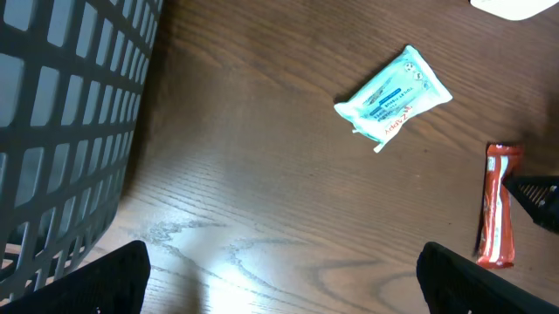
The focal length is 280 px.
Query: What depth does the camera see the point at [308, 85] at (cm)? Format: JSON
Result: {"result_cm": 34.9}
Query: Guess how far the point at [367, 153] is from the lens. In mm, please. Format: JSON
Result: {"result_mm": 373}
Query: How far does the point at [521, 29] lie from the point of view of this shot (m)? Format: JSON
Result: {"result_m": 0.387}
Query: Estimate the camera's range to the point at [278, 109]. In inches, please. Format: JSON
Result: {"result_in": 13.7}
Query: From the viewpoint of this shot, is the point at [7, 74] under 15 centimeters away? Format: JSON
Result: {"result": true}
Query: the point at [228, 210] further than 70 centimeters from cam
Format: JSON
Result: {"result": false}
